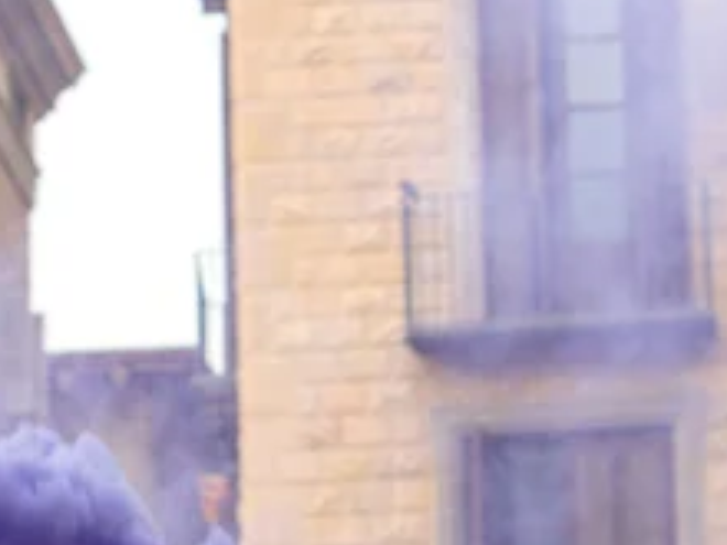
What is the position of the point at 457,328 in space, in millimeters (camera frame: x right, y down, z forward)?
(453, 271, 19300)

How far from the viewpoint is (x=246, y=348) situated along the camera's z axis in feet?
64.8

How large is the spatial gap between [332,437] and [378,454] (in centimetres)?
25

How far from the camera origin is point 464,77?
779 inches

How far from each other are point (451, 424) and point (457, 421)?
0.05m

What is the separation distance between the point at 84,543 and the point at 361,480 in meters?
7.92

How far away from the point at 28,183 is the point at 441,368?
1249cm

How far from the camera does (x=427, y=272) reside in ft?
64.1

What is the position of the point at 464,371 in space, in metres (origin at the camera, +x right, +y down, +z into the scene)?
(0.49, 0.48, 19.51)

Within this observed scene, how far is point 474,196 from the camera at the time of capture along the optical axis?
1954 cm

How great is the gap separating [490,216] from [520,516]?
1473mm

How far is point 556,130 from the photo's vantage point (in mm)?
19663

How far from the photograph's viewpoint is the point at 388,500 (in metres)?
19.6

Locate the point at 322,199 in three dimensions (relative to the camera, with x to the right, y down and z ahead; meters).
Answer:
(-0.20, -0.36, 19.81)

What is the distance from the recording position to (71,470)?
1178cm

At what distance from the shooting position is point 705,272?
19659 millimetres

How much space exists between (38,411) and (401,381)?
742cm

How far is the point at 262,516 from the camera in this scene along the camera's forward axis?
64.5 feet
